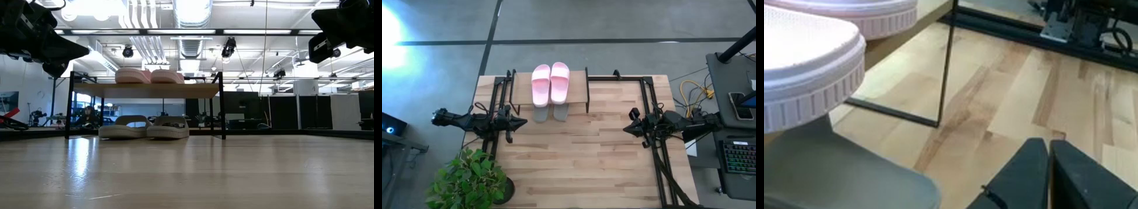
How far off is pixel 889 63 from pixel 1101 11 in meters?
0.37

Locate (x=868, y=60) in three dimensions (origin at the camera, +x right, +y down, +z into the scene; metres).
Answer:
(-0.048, -0.026, 0.260)

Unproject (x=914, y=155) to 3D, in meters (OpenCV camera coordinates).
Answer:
(-0.033, 0.049, 0.427)

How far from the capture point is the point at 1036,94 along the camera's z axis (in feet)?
1.86

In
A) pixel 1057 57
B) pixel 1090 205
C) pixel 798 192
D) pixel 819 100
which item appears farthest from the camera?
pixel 1057 57

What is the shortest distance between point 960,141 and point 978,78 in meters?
0.15

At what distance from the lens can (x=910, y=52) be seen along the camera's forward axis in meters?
0.63

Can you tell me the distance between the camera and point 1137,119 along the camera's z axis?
21.32 inches

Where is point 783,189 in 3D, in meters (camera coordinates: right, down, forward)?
(-0.123, 0.063, 0.343)

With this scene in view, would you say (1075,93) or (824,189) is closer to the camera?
(824,189)

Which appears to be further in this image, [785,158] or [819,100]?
[785,158]

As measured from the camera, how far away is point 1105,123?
52.3 centimetres

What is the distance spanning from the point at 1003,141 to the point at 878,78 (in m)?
0.18

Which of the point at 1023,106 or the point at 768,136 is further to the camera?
the point at 1023,106

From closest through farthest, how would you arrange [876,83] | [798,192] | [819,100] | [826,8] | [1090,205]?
1. [1090,205]
2. [819,100]
3. [826,8]
4. [798,192]
5. [876,83]

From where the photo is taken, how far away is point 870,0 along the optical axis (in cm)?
25.5

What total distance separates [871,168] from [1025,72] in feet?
1.05

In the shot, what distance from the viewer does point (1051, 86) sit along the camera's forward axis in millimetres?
594

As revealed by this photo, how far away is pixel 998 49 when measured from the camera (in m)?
0.69

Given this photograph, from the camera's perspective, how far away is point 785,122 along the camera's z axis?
0.564ft

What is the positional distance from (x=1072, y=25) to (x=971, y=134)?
1.297 ft

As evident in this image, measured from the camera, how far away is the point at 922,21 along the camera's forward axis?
328mm

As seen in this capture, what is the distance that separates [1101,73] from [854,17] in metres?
0.50
